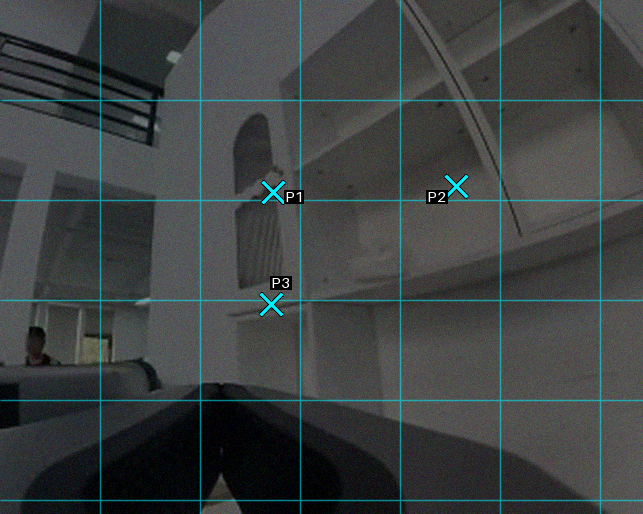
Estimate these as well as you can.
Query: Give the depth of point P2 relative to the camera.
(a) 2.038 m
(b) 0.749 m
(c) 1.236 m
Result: (b) 0.749 m
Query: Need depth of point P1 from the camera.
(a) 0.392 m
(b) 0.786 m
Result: (b) 0.786 m
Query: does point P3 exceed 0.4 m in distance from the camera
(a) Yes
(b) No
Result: (a) Yes
